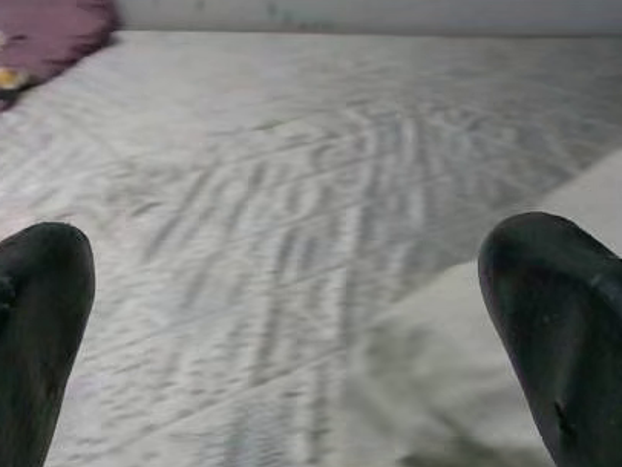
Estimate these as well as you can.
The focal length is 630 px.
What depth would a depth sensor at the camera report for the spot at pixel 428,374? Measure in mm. 415 millimetres
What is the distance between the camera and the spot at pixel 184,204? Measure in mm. 748 millimetres
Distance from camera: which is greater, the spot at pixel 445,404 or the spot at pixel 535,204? the spot at pixel 535,204
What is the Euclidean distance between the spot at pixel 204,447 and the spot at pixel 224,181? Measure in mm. 426 millimetres
